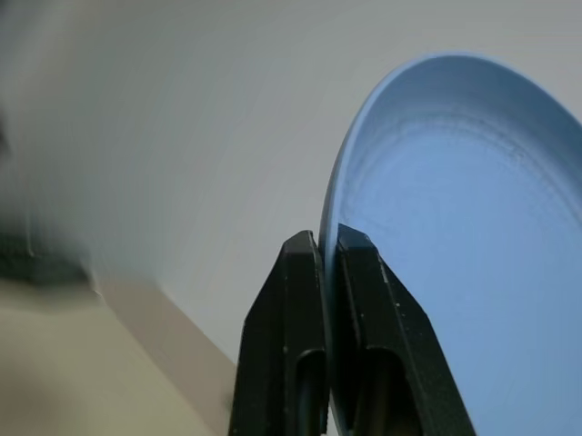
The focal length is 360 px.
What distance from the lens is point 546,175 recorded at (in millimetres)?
169

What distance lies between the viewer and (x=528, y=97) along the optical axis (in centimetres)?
15.8

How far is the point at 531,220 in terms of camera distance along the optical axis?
0.509ft

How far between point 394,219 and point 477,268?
43 mm

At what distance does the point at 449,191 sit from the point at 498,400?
0.08 m

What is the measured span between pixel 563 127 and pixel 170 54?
860 mm

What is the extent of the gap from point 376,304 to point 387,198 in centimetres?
6.9

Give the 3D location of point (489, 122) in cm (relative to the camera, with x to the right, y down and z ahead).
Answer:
(9.0, -4.3, 15.6)

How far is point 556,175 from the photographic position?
0.17m

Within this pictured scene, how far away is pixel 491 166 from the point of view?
0.15 metres

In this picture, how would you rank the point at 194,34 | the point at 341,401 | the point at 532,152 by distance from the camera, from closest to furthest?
the point at 341,401, the point at 532,152, the point at 194,34

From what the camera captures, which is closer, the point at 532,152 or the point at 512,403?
the point at 512,403

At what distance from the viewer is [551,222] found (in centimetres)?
16.0

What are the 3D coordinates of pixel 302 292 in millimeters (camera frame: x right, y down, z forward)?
(3, 14, 67)

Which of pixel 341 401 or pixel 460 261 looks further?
pixel 460 261

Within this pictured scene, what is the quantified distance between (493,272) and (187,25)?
90.3cm

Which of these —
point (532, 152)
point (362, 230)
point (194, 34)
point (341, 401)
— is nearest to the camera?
point (341, 401)

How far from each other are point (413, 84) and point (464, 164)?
44 mm

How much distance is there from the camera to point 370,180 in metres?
0.12

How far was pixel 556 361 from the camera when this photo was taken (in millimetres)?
135

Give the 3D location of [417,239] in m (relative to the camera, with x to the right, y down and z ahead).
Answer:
(0.049, 0.008, 0.131)

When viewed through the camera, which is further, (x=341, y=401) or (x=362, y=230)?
(x=362, y=230)

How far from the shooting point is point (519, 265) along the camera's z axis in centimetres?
14.8
